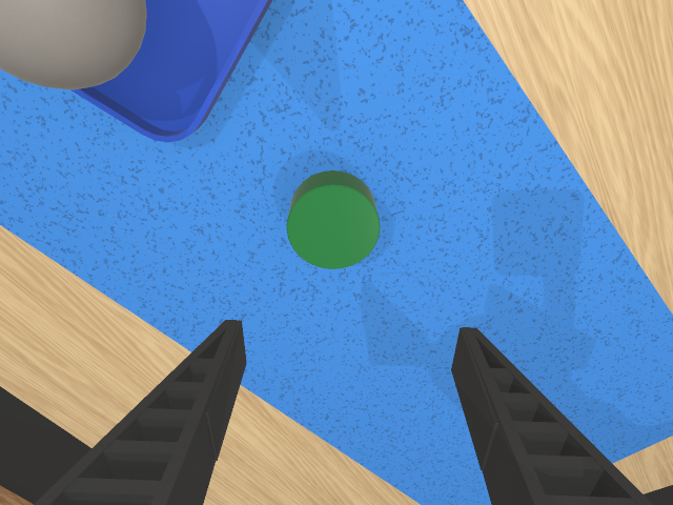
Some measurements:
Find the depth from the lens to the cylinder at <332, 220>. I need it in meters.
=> 0.182m.
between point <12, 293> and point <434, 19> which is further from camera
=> Point <12, 293>.
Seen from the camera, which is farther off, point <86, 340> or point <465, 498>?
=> Point <465, 498>.
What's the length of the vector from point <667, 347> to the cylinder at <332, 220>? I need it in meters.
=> 0.227m.
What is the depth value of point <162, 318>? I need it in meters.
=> 0.232m.
